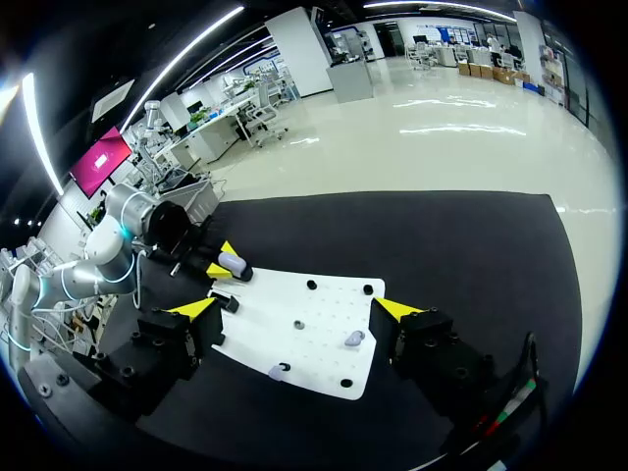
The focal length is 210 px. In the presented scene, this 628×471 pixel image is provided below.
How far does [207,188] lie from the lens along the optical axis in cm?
53.5

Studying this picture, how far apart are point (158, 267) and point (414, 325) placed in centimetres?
62.2

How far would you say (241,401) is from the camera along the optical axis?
0.201m

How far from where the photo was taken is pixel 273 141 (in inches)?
117.88

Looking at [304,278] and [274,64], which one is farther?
[274,64]

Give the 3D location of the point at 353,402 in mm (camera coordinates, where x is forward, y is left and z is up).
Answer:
(166, -58, -195)

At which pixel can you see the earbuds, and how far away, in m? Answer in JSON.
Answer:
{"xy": [353, 340], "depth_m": 0.212}

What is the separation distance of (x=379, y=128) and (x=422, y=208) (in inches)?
90.27

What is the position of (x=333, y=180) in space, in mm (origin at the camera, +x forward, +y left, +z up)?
(1778, -270, 431)

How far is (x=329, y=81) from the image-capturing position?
150.69 inches

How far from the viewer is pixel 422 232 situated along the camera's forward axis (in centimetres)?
28.1

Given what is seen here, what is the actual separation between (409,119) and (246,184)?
2183 mm

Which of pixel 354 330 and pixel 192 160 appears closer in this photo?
pixel 354 330

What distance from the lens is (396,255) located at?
0.901ft

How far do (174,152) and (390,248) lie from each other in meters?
4.388

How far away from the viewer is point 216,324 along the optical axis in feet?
0.313

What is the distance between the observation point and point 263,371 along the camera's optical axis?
0.224 meters

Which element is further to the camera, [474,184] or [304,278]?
[474,184]
